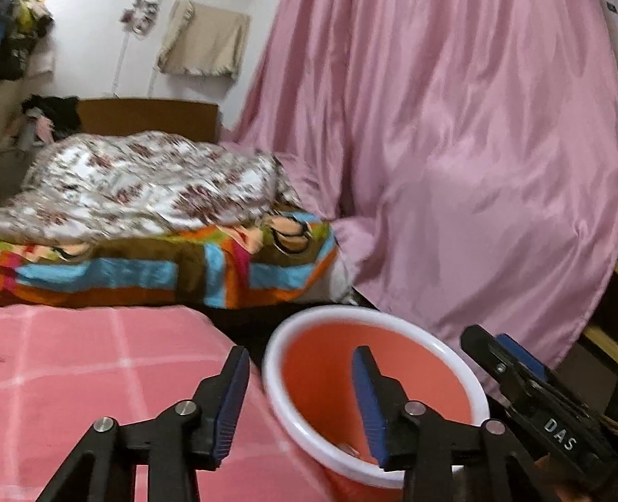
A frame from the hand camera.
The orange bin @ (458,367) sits 34.2 centimeters from the camera.
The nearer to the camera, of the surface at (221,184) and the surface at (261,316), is the surface at (261,316).
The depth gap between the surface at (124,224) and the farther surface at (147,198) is 12.0 centimeters.
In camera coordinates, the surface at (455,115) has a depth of 62.9 centimeters.
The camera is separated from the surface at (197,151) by 157.4 centimeters.
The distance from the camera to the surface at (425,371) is 37.8 centimeters.
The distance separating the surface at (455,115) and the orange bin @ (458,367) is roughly 63.1 centimeters.
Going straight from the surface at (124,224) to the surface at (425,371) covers 75.8 centimeters.
